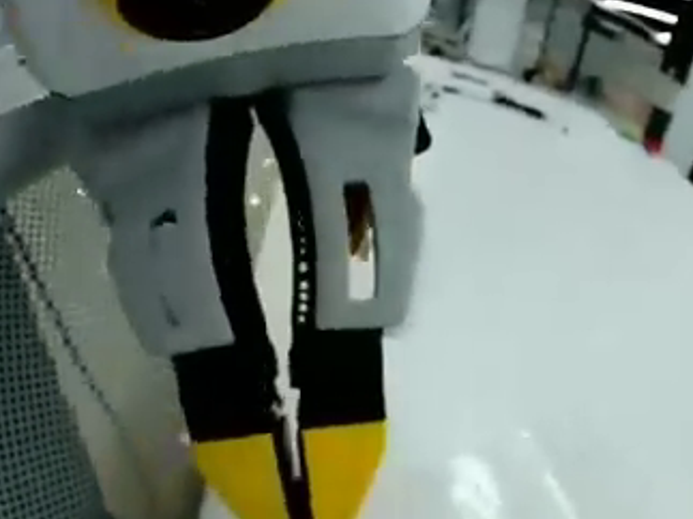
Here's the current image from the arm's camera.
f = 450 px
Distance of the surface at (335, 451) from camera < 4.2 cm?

No.

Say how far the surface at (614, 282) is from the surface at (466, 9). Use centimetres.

Approx. 568.0 cm.

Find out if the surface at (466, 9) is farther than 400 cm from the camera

Yes.

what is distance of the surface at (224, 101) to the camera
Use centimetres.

Approx. 10.1 cm.

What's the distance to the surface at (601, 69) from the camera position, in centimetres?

Approx. 430.8 cm.

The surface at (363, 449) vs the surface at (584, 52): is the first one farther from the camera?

No.

